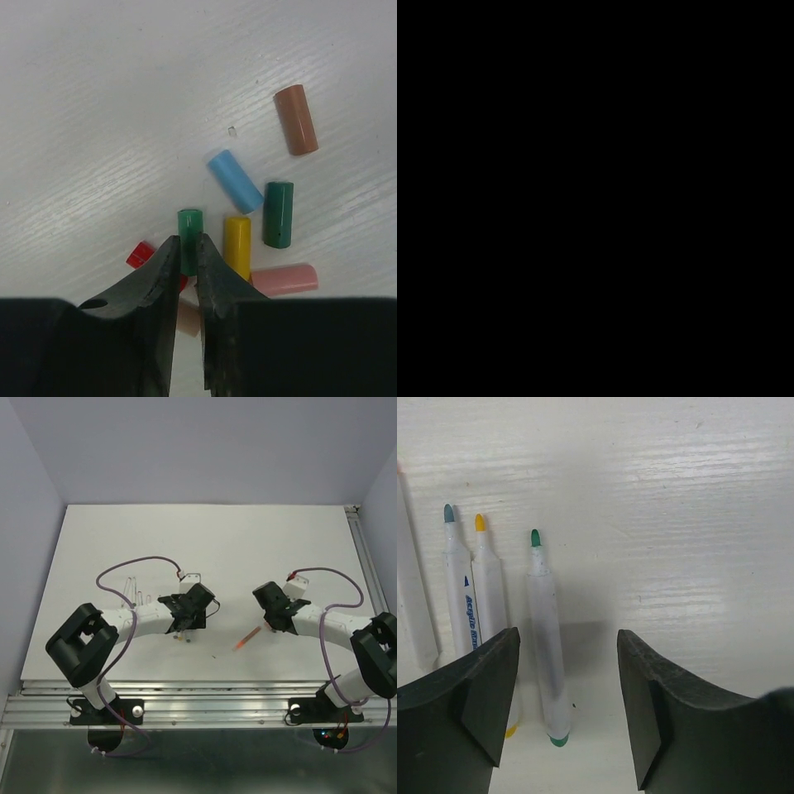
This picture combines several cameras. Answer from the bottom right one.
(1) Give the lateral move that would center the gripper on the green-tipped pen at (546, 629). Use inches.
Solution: Something like 0.4 in to the left.
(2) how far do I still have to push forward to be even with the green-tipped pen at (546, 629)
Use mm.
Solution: 7 mm in the pointing direction.
